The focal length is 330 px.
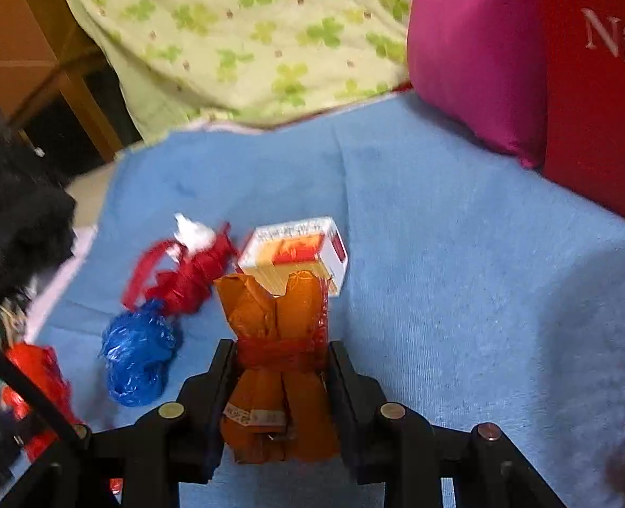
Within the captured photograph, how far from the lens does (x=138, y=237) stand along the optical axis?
0.505 metres

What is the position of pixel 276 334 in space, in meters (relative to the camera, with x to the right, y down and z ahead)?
(-0.012, 0.028, 0.111)

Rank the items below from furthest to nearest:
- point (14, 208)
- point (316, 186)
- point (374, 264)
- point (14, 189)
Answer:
point (14, 189) > point (14, 208) > point (316, 186) > point (374, 264)

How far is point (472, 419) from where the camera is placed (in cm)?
16.5

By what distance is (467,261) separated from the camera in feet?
0.825

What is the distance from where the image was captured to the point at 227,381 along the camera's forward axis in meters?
0.094

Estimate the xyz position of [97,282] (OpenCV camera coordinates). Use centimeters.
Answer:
(-34.0, 4.5, 44.2)

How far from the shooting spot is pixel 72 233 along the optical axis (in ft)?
2.138

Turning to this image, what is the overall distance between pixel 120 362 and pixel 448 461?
270 millimetres

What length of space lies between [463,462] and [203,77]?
2.914ft

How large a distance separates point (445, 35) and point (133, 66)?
0.925 m

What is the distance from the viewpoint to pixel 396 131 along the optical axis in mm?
467

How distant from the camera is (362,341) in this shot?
0.757 feet

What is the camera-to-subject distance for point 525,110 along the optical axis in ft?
0.921

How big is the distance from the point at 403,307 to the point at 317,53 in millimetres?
715

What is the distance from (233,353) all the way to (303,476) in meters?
0.124

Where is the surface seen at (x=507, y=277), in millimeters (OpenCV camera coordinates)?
(155, 17, 227)

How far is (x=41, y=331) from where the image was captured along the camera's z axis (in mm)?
399

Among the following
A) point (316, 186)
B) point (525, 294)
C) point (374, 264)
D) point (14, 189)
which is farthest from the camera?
point (14, 189)

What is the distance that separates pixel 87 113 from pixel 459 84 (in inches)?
38.52

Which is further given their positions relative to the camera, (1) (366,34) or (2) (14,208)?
(1) (366,34)

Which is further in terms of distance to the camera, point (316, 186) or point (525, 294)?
point (316, 186)

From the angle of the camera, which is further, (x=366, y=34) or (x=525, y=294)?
(x=366, y=34)
